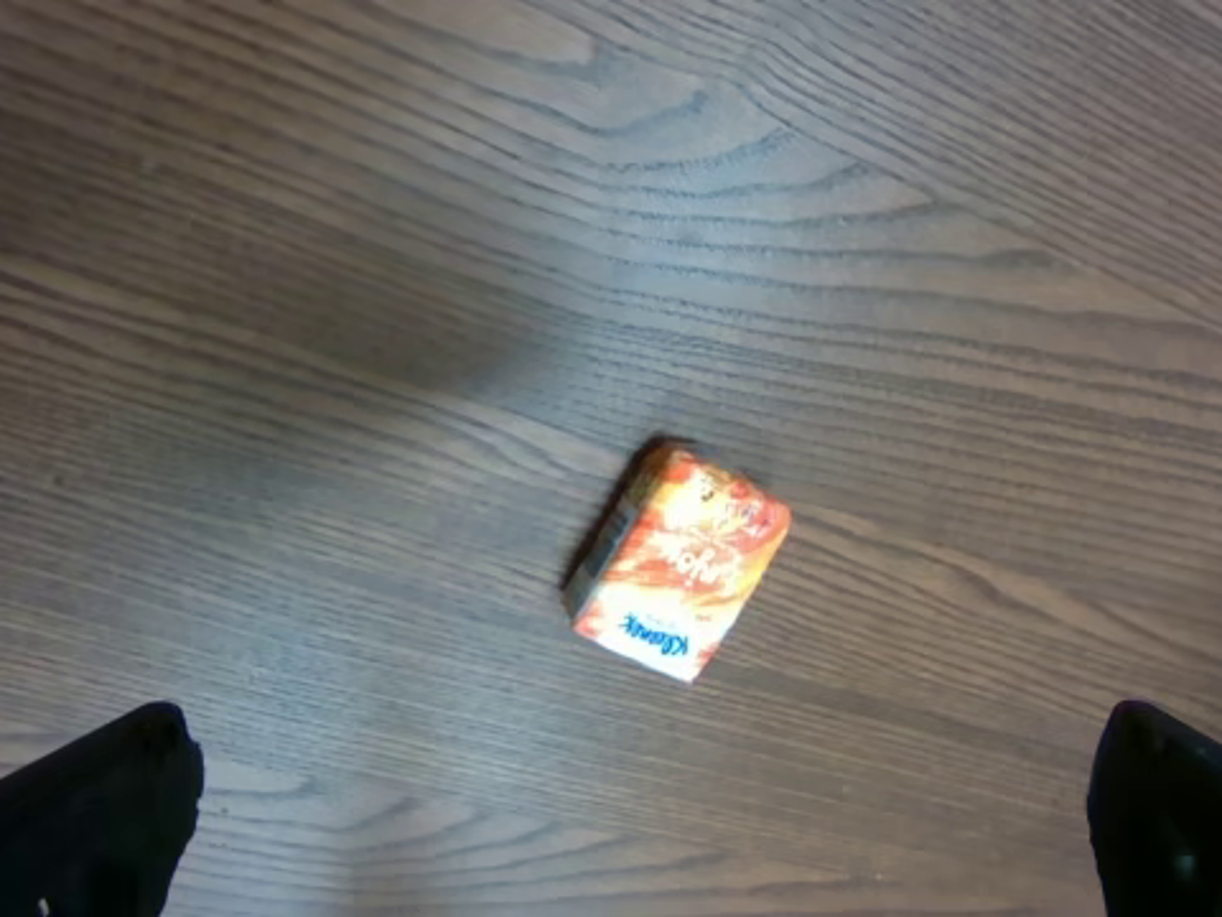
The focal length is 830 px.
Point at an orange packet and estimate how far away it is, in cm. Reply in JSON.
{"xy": [691, 533], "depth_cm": 28.4}
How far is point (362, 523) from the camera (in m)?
0.291
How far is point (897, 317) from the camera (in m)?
0.302
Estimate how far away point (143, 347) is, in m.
0.260
